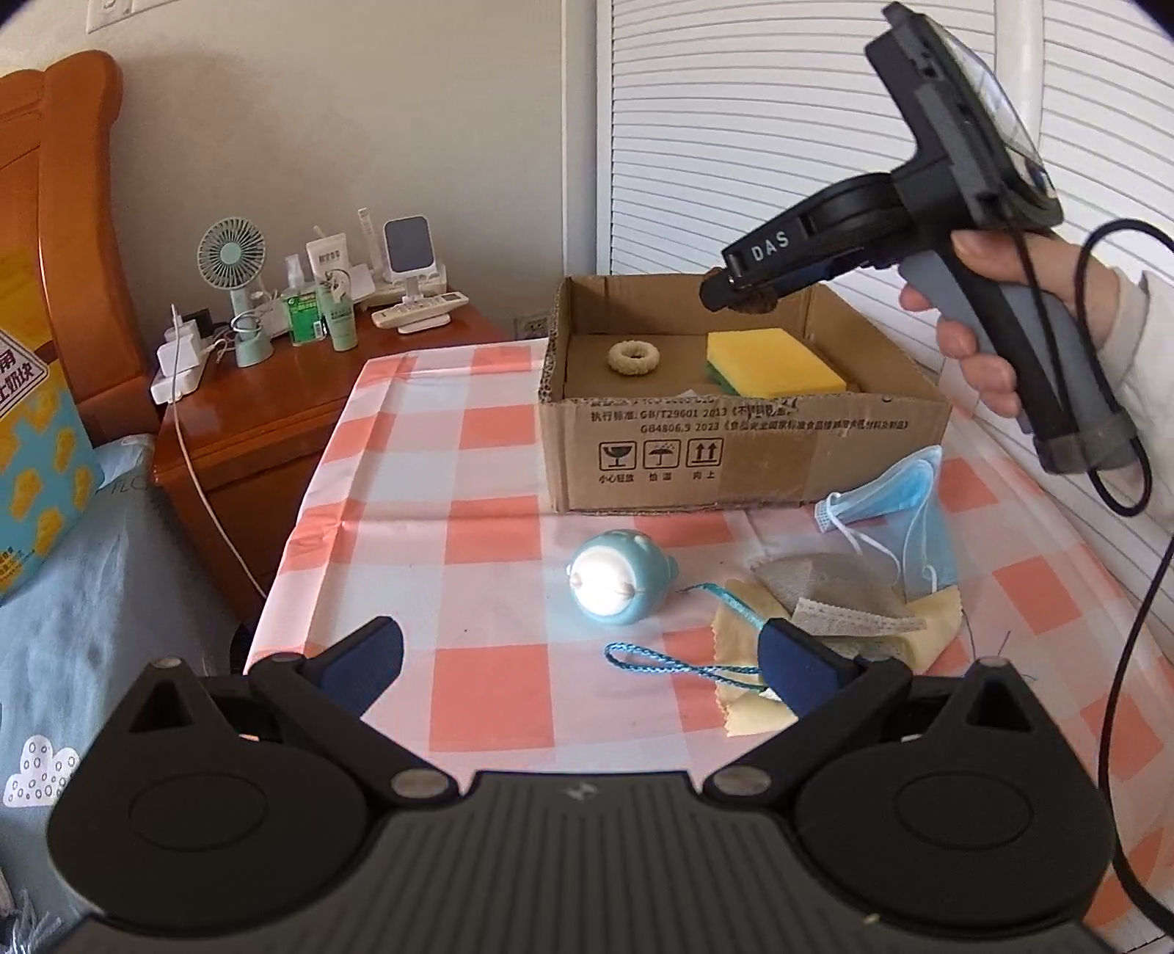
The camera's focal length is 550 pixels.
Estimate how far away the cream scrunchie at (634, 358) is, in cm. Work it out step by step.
Real span ≈ 4.3 cm
Edge pixels: (607, 358), (660, 358)
Apparent span = 660 - 607 = 53 px
Depth = focal length · real span / apparent span = 550 · 4.3 / 53 = 44.6 cm
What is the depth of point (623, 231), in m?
0.948
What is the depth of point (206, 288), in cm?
71.6
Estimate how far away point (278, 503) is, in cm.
58.0
